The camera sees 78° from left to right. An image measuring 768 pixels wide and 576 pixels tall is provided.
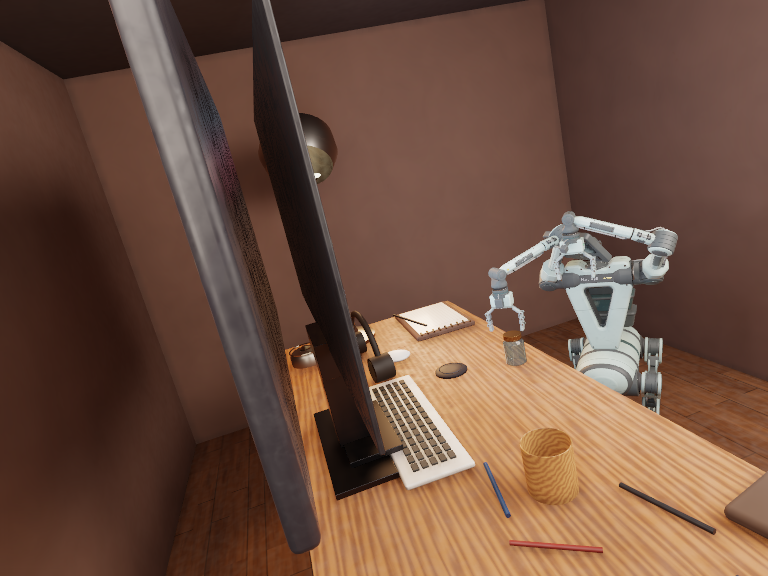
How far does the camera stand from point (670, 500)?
1139 mm

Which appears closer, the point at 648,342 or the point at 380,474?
the point at 380,474

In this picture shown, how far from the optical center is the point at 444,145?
11.965ft

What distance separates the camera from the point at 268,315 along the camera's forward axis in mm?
1203

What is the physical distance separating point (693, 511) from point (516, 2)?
11.995 ft

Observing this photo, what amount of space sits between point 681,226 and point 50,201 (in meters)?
3.539

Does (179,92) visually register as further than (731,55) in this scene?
No

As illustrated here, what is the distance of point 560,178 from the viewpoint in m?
3.952

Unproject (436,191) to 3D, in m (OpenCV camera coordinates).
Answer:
(0.406, -0.747, 3.697)

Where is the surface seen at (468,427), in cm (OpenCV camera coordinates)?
(28.8, 47.5, 162.7)

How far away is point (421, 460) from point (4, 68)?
250.4cm

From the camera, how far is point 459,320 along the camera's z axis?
256.9 centimetres

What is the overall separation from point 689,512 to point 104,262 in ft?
9.559

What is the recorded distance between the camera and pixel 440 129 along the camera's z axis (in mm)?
3616

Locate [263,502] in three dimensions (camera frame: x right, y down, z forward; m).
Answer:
(-0.685, 1.220, 2.715)

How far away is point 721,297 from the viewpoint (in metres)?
2.881

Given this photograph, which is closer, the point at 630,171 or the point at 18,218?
the point at 18,218

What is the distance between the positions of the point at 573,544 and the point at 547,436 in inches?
10.93

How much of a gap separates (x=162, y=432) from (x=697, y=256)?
3.461 m

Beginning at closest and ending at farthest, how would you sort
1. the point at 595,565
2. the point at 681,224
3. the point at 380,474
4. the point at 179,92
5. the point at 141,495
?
1. the point at 179,92
2. the point at 595,565
3. the point at 380,474
4. the point at 141,495
5. the point at 681,224

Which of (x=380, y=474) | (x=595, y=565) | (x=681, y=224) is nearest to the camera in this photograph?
(x=595, y=565)

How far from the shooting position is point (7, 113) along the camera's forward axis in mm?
2083

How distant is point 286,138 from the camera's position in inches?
36.06
